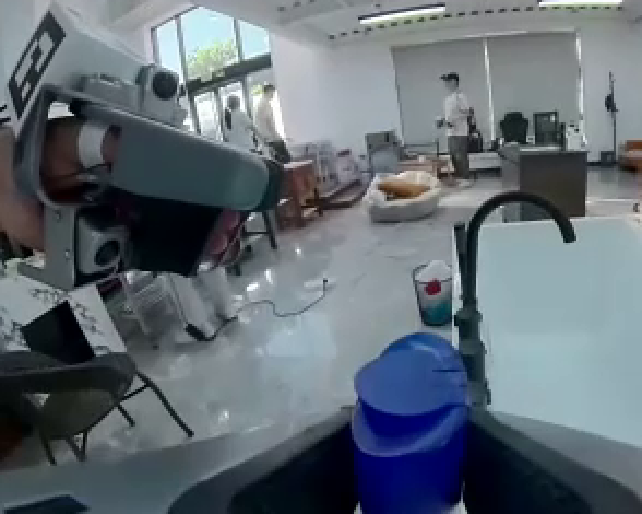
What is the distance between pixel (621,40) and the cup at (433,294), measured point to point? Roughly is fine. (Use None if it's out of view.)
Somewhere around 569 cm.
